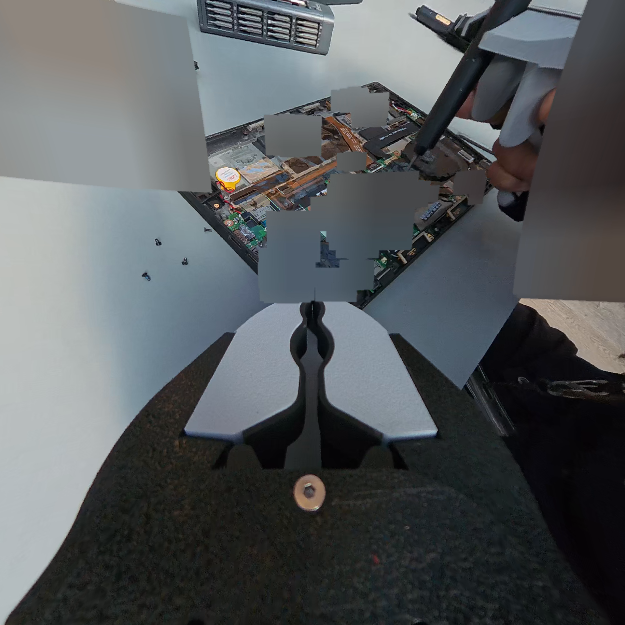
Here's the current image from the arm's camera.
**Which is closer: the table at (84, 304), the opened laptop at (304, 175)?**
the table

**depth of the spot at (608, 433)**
228 mm

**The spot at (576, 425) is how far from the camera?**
250 mm

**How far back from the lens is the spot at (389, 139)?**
302 mm

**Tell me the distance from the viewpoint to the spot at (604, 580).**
178 mm

